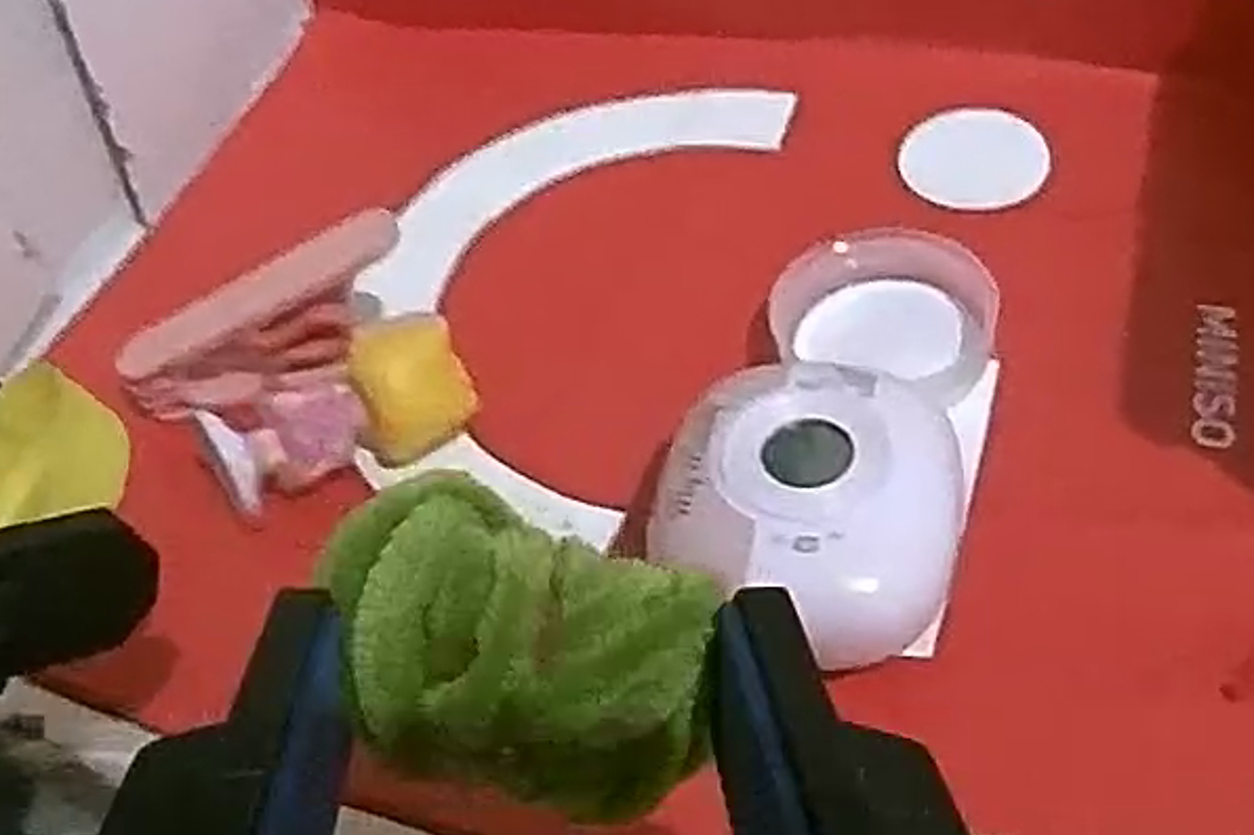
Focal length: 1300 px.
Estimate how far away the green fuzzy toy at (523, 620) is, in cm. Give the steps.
Real span ≈ 2.4 cm
Opposite edges: (477, 779), (549, 535)
Apparent span = √((549 − 477)² + (779 − 535)²) = 254 px
Distance from the camera = focal length × real span ÷ apparent span = 1300 × 2.4 ÷ 254 = 12.3 cm
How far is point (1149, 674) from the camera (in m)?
0.168
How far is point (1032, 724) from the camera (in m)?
0.166
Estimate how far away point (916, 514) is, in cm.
17.6
